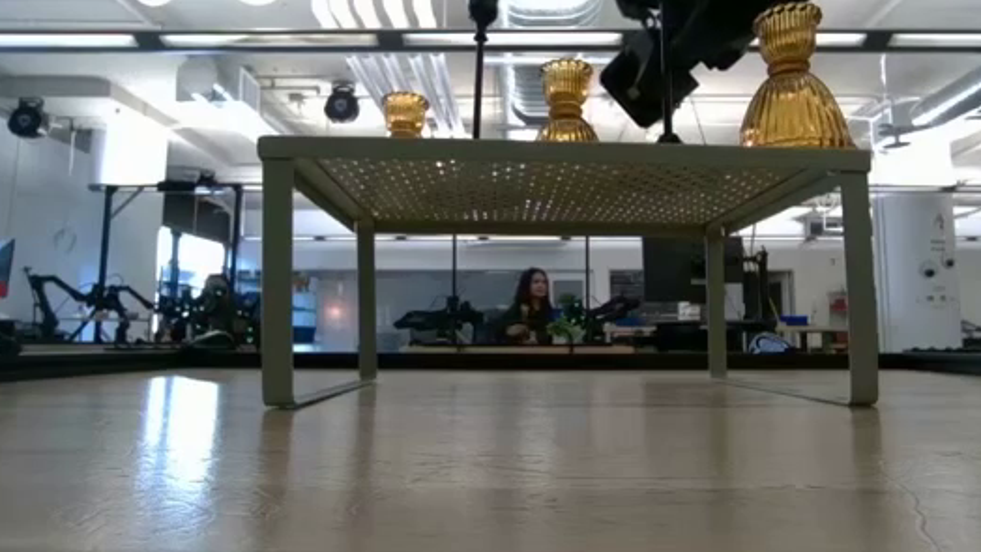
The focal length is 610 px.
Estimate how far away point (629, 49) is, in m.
0.469
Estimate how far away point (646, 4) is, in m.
0.543
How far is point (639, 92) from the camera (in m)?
0.503
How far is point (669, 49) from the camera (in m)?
0.464
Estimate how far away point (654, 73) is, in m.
0.423
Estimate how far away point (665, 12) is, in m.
0.469
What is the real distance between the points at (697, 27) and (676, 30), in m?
0.078
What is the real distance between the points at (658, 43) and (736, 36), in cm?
6.8
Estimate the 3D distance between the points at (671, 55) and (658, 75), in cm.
4.4
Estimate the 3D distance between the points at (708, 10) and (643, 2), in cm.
16.2
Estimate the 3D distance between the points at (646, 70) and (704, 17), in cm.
4.8
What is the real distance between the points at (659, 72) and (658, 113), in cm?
7.1
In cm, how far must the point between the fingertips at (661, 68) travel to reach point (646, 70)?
2.2
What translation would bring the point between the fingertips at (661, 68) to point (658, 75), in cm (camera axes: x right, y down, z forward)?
0.3, -0.4, 2.7
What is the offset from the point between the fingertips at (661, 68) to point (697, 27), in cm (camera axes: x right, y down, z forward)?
2.1, -2.3, -0.8
